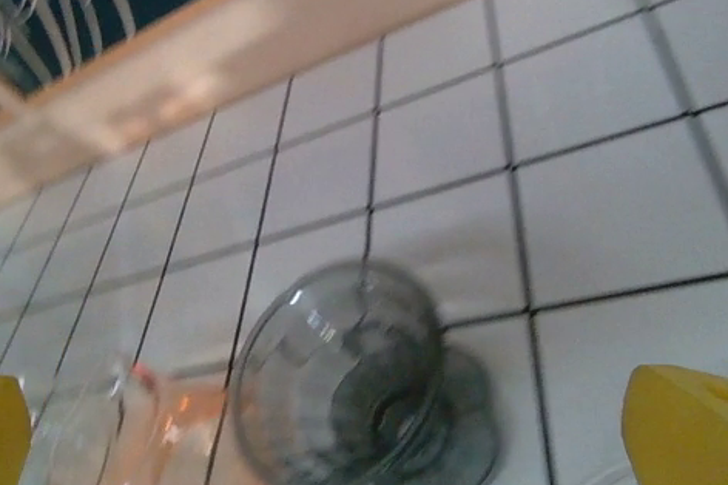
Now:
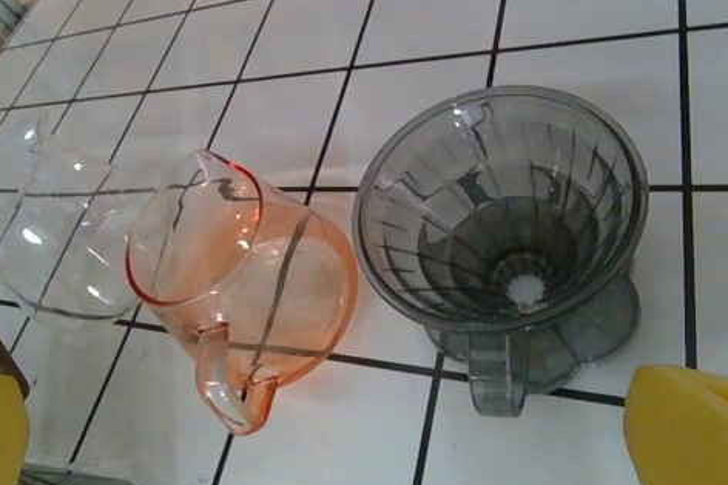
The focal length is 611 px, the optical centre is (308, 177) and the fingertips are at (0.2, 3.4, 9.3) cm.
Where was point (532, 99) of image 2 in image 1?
[353, 269]
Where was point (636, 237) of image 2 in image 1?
[438, 378]
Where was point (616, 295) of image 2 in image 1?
[480, 425]
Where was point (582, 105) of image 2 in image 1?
[391, 269]
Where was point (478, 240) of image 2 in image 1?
[353, 398]
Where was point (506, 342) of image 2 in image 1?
out of view
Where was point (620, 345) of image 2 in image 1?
[491, 467]
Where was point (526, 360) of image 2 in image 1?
out of view
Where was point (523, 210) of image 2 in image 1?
[381, 364]
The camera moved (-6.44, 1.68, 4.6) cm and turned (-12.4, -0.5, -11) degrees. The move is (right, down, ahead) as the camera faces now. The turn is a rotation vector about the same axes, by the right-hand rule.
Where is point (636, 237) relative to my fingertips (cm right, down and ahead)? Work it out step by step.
Same point in image 1: (438, 378)
Lens distortion: small
Corrected for the turn = (438, 378) rotated by (12.4, 0.5, 11) degrees = (411, 260)
Parallax in x = 411 − 636 = -225 px
Pixels from centre = 411 − 308 = 103 px
Depth = (focal length × move right − pixels from centre × move ahead) ÷ parallax = (611 × (-6.44) − 103 × 4.6) ÷ (-225) = (-3934.84 − 473.8) ÷ (-225) = -4408.64 ÷ (-225) = 19.6 cm
Right of the camera = (x − centre x) × depth ÷ focal length = (636 − 308) × 19.6 ÷ 611 = 10.5 cm
Down from the camera = (y − centre y) × depth ÷ focal length = (237 − 177) × 19.6 ÷ 611 = 1.9 cm
From the fingertips = (right, down, depth) − fingertips = (10.5, 1.9, 19.6) − (0.2, 3.4, 9.3) = (10.3, -1.5, 10.3) cm
Between the fingers? no
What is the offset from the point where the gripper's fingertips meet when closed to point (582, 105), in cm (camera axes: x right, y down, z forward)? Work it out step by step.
Same point in image 1: (391, 269)
Lens distortion: small
Corrected for the turn = (391, 269) rotated by (12.4, 0.5, 11) degrees = (389, 151)
Parallax in x = 389 − 582 = -193 px
Pixels from centre = 389 − 308 = 81 px
Depth = (focal length × move right − pixels from centre × move ahead) ÷ parallax = (611 × (-6.44) − 81 × 4.6) ÷ (-193) = (-3934.84 − 372.6) ÷ (-193) = -4307.44 ÷ (-193) = 22.3 cm
Right of the camera = (x − centre x) × depth ÷ focal length = (582 − 308) × 22.3 ÷ 611 = 10.0 cm
Down from the camera = (y − centre y) × depth ÷ focal length = (105 − 177) × 22.3 ÷ 611 = -2.6 cm
From the fingertips = (right, down, depth) − fingertips = (10.0, -2.6, 22.3) − (0.2, 3.4, 9.3) = (9.8, -6.0, 13.0) cm
Between the fingers? no
